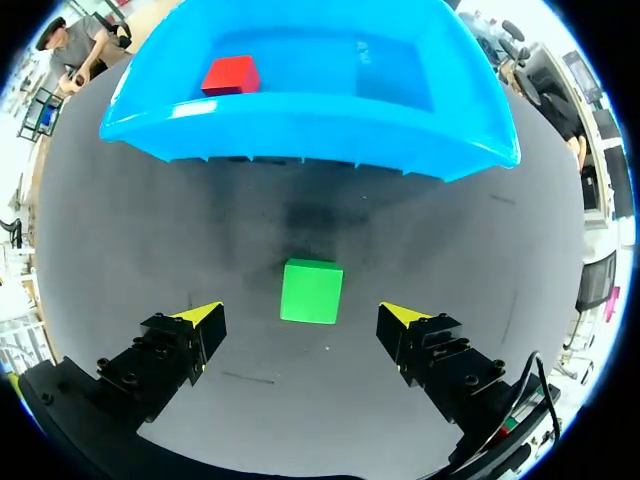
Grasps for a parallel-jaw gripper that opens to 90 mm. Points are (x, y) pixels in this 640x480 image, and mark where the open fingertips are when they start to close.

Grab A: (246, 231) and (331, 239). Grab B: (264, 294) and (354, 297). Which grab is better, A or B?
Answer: B

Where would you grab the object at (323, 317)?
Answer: [[268, 280], [353, 290]]

